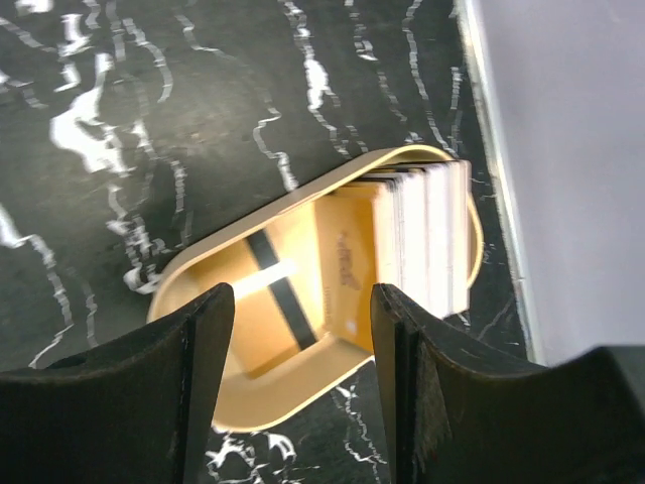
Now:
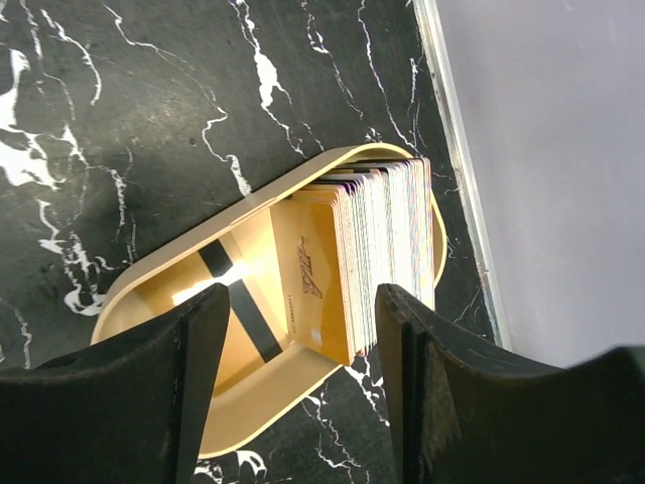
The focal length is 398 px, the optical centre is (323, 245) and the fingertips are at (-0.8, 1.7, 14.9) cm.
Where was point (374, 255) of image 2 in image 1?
[411, 251]
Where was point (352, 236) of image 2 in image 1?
[390, 231]
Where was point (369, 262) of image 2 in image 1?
[405, 258]
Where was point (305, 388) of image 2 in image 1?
[338, 375]
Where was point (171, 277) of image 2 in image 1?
[220, 262]
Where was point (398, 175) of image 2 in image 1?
[437, 175]
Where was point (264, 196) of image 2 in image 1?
[309, 190]
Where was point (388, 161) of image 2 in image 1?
[428, 163]
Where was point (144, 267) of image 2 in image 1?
[195, 251]
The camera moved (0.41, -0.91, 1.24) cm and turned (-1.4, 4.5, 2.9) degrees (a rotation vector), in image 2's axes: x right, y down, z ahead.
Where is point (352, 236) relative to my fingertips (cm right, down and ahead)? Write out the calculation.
Match in image 1: (390, 231)
Lens distortion: small
Without the rotation = (390, 231) rotated by (1.4, -4.5, -2.9) degrees = (357, 219)
Shift in y = 219 − 236 = -17 px
Pixels from centre = 219 − 245 = -26 px
Depth = (focal length × move down − pixels from centre × move ahead) ÷ shift = (398 × (-0.91) − (-26) × 1.24) ÷ (-17) = (-362.18 − (-32.24)) ÷ (-17) = -329.94 ÷ (-17) = 19.4 cm
Right of the camera = (x − centre x) × depth ÷ focal length = (352 − 323) × 19.4 ÷ 398 = 1.4 cm
Down from the camera = (y − centre y) × depth ÷ focal length = (236 − 245) × 19.4 ÷ 398 = -0.4 cm
From the fingertips = (right, down, depth) − fingertips = (1.4, -0.4, 19.4) − (-0.8, 1.7, 14.9) = (2.2, -2.1, 4.5) cm
Would closing now pinch that exact spot? no
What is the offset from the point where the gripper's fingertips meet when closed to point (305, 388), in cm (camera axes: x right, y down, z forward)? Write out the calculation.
Match in image 1: (338, 375)
Lens distortion: small
Without the rotation = (338, 375) rotated by (1.4, -4.5, -2.9) degrees = (313, 364)
Shift in y = 364 − 388 = -24 px
Pixels from centre = 364 − 245 = 119 px
Depth = (focal length × move down − pixels from centre × move ahead) ÷ shift = (398 × (-0.91) − 119 × 1.24) ÷ (-24) = (-362.18 − 147.56) ÷ (-24) = -509.74 ÷ (-24) = 21.2 cm
Right of the camera = (x − centre x) × depth ÷ focal length = (305 − 323) × 21.2 ÷ 398 = -1.0 cm
Down from the camera = (y − centre y) × depth ÷ focal length = (388 − 245) × 21.2 ÷ 398 = 7.6 cm
From the fingertips = (right, down, depth) − fingertips = (-1.0, 7.6, 21.2) − (-0.8, 1.7, 14.9) = (-0.2, 5.9, 6.3) cm
Would closing now pinch that exact spot? no
